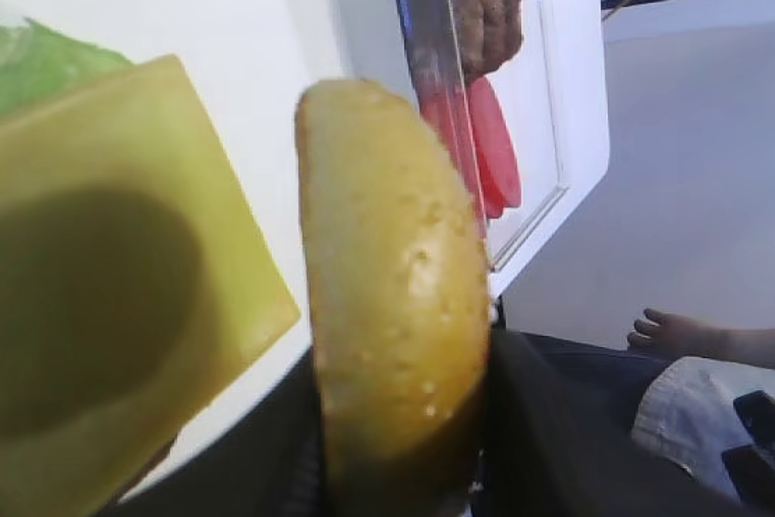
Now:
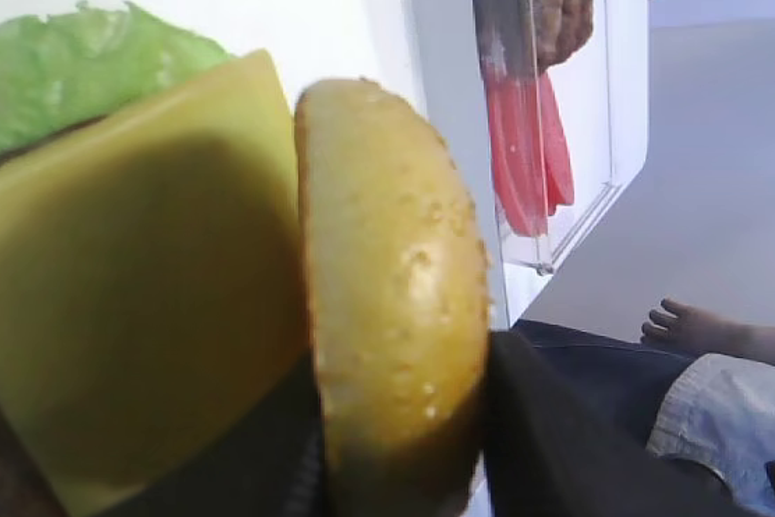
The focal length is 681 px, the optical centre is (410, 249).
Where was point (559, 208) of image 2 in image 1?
[506, 211]
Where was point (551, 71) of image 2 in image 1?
[488, 80]
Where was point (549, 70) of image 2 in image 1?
[486, 78]
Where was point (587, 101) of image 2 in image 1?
[530, 108]
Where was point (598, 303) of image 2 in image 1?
[586, 314]
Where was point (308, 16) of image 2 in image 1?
[232, 32]
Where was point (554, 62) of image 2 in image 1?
[484, 70]
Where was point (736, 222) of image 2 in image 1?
[715, 228]
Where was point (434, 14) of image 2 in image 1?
[363, 28]
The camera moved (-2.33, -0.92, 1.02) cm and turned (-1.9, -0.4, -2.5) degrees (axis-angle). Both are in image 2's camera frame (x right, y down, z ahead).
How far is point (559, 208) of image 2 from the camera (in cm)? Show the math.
In image 1: (506, 211)
Lens distortion: small
With the camera's turn undone = (506, 211) rotated by (1.9, 0.4, 2.5) degrees = (513, 193)
Shift in x = 513 - 559 = -46 px
Pixels from centre = 513 - 410 = 103 px
Depth = (focal length × move right - pixels from centre × move ahead) / shift = (681 × (-2.33) - 103 × 1.02) / (-46) = (-1586.73 - 105.06) / (-46) = -1691.79 / (-46) = 36.8 cm
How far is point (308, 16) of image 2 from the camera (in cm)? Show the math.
In image 1: (232, 32)
Lens distortion: small
With the camera's turn undone = (232, 32) rotated by (1.9, 0.4, 2.5) degrees = (245, 0)
Shift in x = 245 - 308 = -63 px
Pixels from centre = 245 - 410 = -165 px
Depth = (focal length × move right - pixels from centre × move ahead) / shift = (681 × (-2.33) - (-165) × 1.02) / (-63) = (-1586.73 - (-168.3)) / (-63) = -1418.43 / (-63) = 22.5 cm
